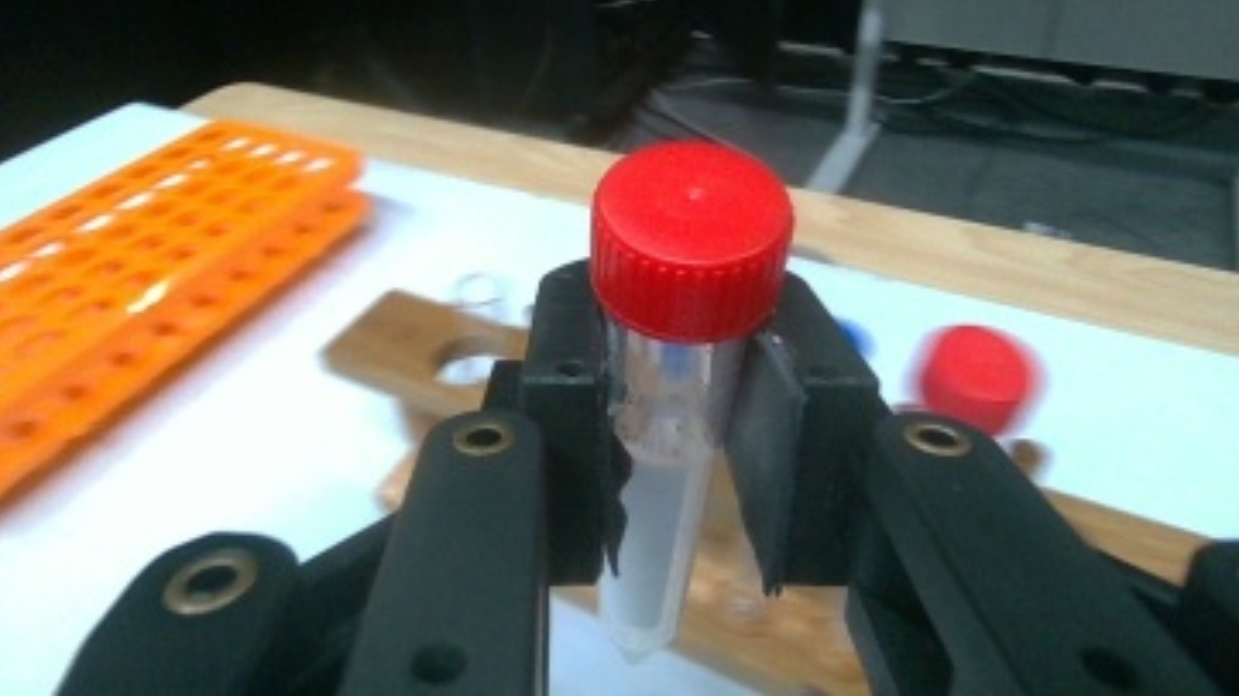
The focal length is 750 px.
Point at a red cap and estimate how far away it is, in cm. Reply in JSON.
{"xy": [691, 204], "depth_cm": 8.0}
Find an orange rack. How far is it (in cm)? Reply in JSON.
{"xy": [46, 324], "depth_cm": 30.8}
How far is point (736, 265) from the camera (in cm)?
7.5
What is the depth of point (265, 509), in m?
0.284
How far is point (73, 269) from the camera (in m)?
0.337
